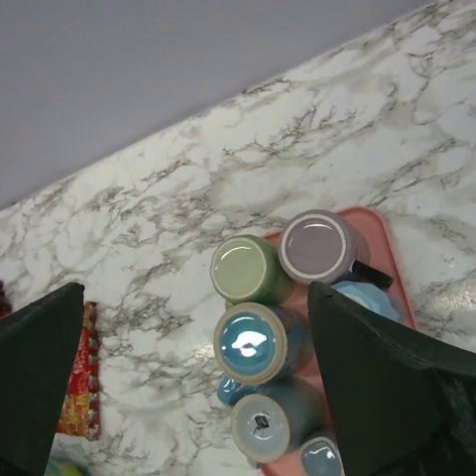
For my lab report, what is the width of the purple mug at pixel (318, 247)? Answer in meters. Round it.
Approx. 0.09 m.

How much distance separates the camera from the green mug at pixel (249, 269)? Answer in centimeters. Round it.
Approx. 45 cm.

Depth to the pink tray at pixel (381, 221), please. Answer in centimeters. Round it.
Approx. 46 cm.

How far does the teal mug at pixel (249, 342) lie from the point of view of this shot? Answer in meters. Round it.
Approx. 0.40 m.

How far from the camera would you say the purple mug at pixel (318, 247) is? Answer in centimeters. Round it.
Approx. 41 cm.

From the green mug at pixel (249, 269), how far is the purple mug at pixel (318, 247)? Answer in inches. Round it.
Approx. 3 in.

